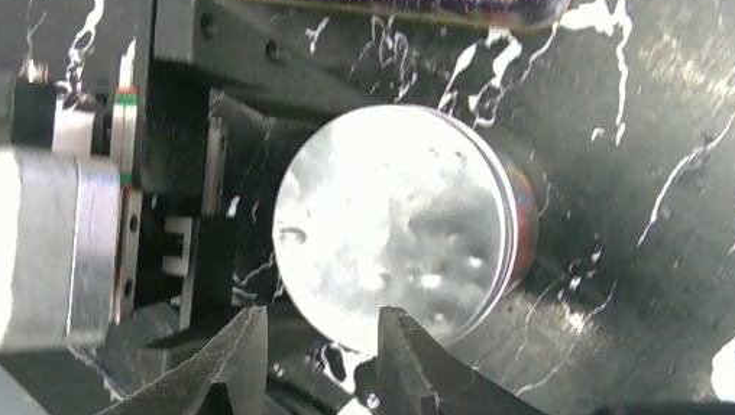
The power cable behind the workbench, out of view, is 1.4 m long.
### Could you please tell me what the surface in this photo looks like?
It is a dark, marble-patterned surface with white veins running through it.

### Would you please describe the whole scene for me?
A round container with a shiny, slightly dented silver top sits on a dark surface with white veins. Two dark gripper fingers reach in from the bottom edge, and metallic and black mechanical parts fill the left side. Part of another dark object with a shiny edge shows at the top.

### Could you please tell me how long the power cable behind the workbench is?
It is 1.4 m long.

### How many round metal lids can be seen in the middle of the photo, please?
Just one.

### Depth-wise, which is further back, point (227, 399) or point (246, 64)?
Point (246, 64).

